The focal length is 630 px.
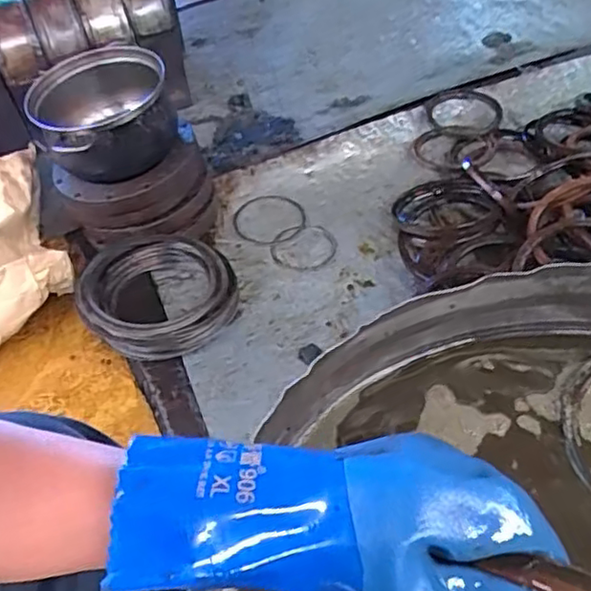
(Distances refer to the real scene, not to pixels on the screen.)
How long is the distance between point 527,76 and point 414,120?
311mm

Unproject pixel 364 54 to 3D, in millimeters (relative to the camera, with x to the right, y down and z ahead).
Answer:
(172, -595, 1564)

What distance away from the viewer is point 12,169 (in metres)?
1.037

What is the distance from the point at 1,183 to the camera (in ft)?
3.355

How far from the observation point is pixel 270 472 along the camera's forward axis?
0.295m

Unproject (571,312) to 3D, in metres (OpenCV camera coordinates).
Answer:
(0.249, 0.015, 0.570)

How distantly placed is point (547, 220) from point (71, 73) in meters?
0.794

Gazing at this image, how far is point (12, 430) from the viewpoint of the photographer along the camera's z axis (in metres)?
0.325

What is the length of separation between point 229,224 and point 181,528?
2.822ft

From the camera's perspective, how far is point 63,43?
1258 millimetres

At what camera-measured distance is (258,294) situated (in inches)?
39.37

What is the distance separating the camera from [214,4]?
1.805m

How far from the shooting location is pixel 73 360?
96.1cm

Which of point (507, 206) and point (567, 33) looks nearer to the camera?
point (507, 206)

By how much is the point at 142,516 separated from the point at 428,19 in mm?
1692

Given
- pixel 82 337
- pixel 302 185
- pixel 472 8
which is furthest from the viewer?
pixel 472 8

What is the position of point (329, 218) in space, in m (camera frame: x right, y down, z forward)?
(0.060, -0.136, 1.113)

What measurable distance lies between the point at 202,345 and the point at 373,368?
39.9cm

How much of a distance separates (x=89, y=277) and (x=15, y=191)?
236 mm

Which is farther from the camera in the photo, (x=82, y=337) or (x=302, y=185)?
(x=302, y=185)

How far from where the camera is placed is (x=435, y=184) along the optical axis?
114.2cm

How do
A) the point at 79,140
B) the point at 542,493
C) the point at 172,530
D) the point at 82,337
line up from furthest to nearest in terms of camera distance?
the point at 82,337
the point at 79,140
the point at 542,493
the point at 172,530

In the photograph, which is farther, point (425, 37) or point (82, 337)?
point (425, 37)
